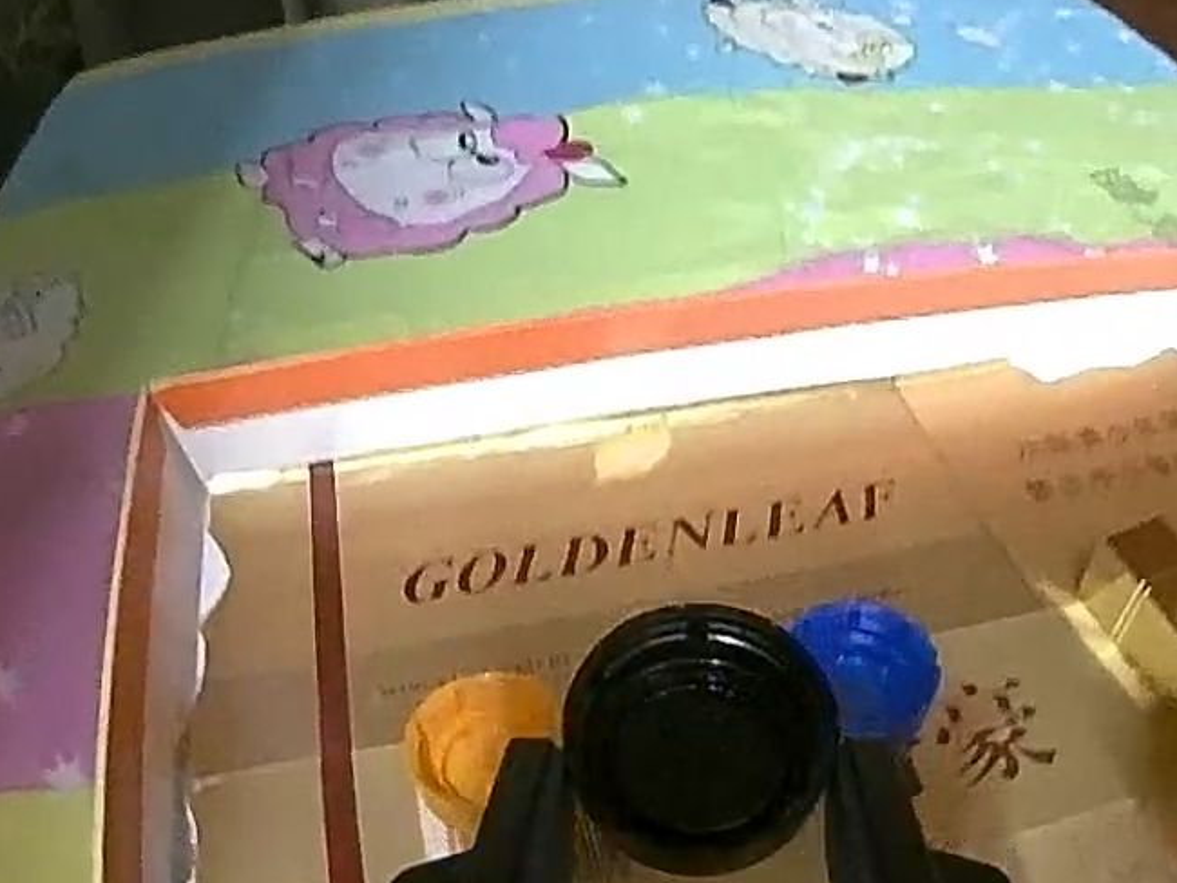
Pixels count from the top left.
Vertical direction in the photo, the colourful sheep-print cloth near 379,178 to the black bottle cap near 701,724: down.
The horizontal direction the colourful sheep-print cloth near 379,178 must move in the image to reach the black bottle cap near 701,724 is right.
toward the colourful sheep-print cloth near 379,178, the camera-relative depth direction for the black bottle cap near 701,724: farther
